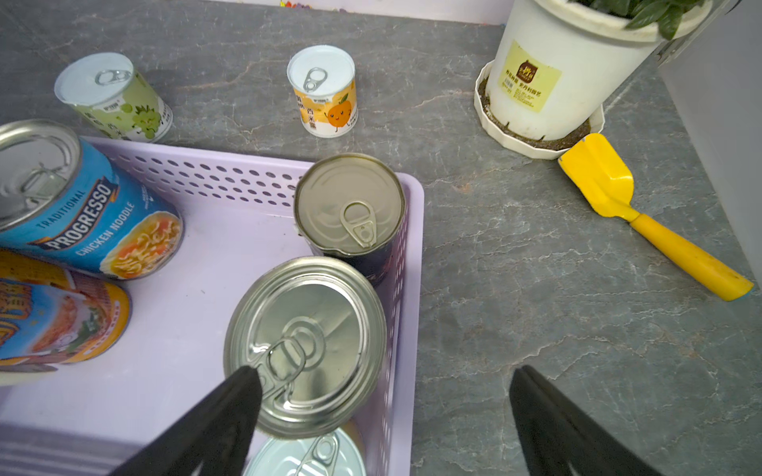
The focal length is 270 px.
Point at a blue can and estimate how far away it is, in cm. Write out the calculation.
Location: (83, 217)
Edge pixels: (66, 264), (99, 152)
Span in pixels = √((99 - 66)² + (264 - 152)²) = 117 px
True span ≈ 8.5 cm
Distance from the camera = focal length × true span / span in pixels = 270 × 8.5 / 117 = 19.6 cm
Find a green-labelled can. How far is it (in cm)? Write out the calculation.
Location: (101, 85)
Edge pixels: (94, 126), (137, 71)
Span in pixels = √((137 - 94)² + (126 - 71)²) = 70 px
True span ≈ 7.3 cm
Distance from the camera = focal length × true span / span in pixels = 270 × 7.3 / 70 = 28.2 cm
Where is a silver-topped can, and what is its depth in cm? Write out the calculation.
Location: (308, 323)
Edge pixels: (264, 274), (350, 417)
Span in pixels = √((350 - 264)² + (417 - 274)²) = 167 px
True span ≈ 8.5 cm
Distance from the camera = focal length × true span / span in pixels = 270 × 8.5 / 167 = 13.7 cm
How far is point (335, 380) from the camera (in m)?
0.138
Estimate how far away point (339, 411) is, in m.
0.132
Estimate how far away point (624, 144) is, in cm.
34.9
